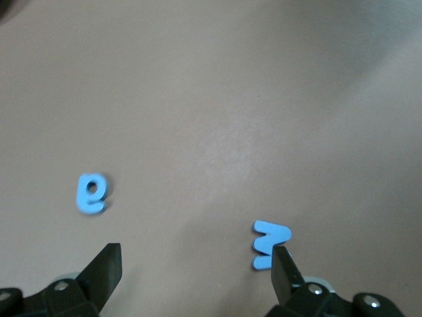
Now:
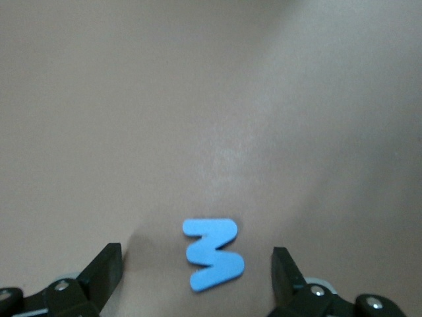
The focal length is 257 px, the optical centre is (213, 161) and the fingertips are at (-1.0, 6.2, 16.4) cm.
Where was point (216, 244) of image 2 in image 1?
[275, 241]
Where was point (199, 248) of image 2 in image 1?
[263, 241]
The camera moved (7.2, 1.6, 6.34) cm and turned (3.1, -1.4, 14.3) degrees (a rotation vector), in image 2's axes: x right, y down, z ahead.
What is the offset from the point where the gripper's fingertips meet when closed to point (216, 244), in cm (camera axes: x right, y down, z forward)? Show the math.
In image 1: (275, 241)
Lens distortion: small
Corrected for the turn = (275, 241) rotated by (-3.1, 1.4, -14.3) degrees = (303, 238)
Disparity in x = 303 − 216 = 87 px
Pixels from centre = 303 − 213 = 90 px
Depth = (focal length × move right − pixels from centre × move ahead) ÷ disparity = (257 × 7.2 − 90 × 6.34) ÷ 87 = (1850.4 − 570.6) ÷ 87 = 1279.8 ÷ 87 = 14.7 cm
Right of the camera = (x − centre x) × depth ÷ focal length = (216 − 213) × 14.7 ÷ 257 = 0.2 cm
Down from the camera = (y − centre y) × depth ÷ focal length = (244 − 161) × 14.7 ÷ 257 = 4.7 cm
From the fingertips = (right, down, depth) − fingertips = (0.2, 4.7, 14.7) − (-1.0, 6.2, 16.4) = (1.2, -1.5, -1.7) cm
If I closed now, would that point be between the fingertips? maybe
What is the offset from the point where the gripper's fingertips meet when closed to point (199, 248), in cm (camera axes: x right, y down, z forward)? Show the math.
In image 1: (263, 241)
Lens distortion: small
Corrected for the turn = (263, 241) rotated by (-3.1, 1.4, -14.3) degrees = (291, 241)
Disparity in x = 291 − 199 = 92 px
Pixels from centre = 291 − 213 = 78 px
Depth = (focal length × move right − pixels from centre × move ahead) ÷ disparity = (257 × 7.2 − 78 × 6.34) ÷ 92 = (1850.4 − 494.52) ÷ 92 = 1355.88 ÷ 92 = 14.7 cm
Right of the camera = (x − centre x) × depth ÷ focal length = (199 − 213) × 14.7 ÷ 257 = -0.8 cm
Down from the camera = (y − centre y) × depth ÷ focal length = (248 − 161) × 14.7 ÷ 257 = 5.0 cm
From the fingertips = (right, down, depth) − fingertips = (-0.8, 5.0, 14.7) − (-1.0, 6.2, 16.4) = (0.2, -1.2, -1.7) cm
If I closed now, would that point be between the fingertips? maybe
